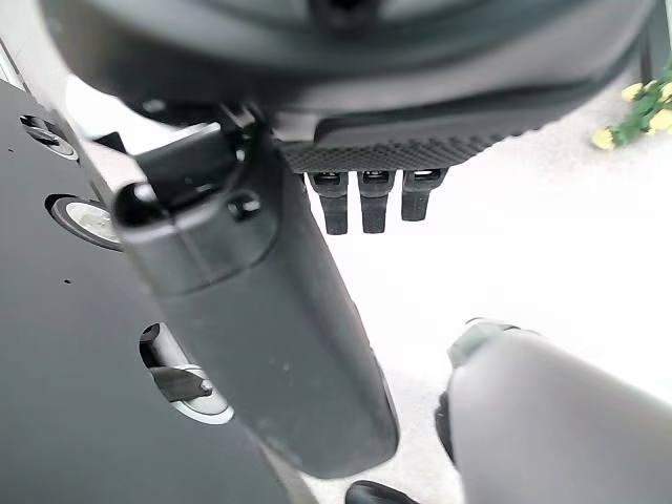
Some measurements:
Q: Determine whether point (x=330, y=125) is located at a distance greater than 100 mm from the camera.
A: No.
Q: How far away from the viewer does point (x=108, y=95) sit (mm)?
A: 47 mm.
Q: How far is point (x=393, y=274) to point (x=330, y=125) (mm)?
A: 478 mm.
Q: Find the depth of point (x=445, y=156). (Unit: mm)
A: 82 mm.
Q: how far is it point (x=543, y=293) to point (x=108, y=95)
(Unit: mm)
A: 517 mm.
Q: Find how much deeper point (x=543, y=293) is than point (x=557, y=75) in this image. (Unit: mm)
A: 396 mm.
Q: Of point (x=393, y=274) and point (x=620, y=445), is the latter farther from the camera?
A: No.
